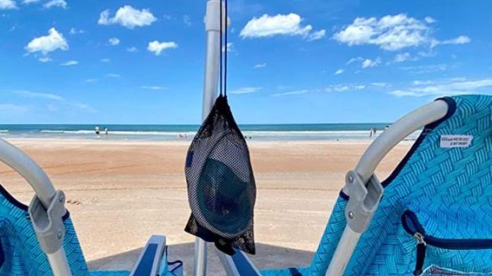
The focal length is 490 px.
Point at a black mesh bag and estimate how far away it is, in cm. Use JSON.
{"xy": [222, 183], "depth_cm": 104.4}
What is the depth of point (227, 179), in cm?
104.9
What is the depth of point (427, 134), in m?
0.87
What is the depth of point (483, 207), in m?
0.92
